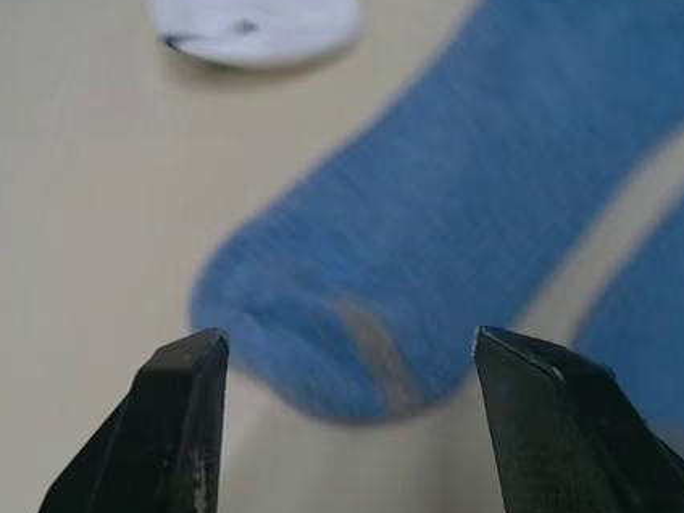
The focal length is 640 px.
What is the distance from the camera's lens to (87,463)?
0.064 m

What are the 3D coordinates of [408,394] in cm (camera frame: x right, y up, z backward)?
(1.5, -3.2, -14.8)

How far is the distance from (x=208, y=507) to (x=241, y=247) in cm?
11.1

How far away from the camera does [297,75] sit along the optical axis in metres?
0.241

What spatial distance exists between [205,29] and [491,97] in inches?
4.96

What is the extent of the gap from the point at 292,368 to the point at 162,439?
9.0 cm

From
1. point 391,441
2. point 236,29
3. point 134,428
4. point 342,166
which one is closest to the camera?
point 134,428

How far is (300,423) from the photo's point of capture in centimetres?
14.9

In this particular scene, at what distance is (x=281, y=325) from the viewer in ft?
0.527

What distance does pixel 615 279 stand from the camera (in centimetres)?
15.6

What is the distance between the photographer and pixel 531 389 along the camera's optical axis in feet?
0.266

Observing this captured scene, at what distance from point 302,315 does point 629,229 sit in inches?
3.38

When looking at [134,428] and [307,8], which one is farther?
[307,8]

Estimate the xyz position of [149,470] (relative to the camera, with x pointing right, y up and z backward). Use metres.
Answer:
(-0.019, -0.021, -0.061)

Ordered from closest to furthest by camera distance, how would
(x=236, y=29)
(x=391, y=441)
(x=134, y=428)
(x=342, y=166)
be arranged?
1. (x=134, y=428)
2. (x=391, y=441)
3. (x=342, y=166)
4. (x=236, y=29)

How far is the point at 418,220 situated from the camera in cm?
17.6

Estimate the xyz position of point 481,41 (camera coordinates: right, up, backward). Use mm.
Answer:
(46, 72, -220)

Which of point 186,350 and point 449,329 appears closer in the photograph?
point 186,350

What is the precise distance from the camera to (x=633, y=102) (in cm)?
19.3

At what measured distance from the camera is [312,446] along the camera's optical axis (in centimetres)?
14.4

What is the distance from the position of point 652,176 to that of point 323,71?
4.68 inches

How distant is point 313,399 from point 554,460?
0.083 metres
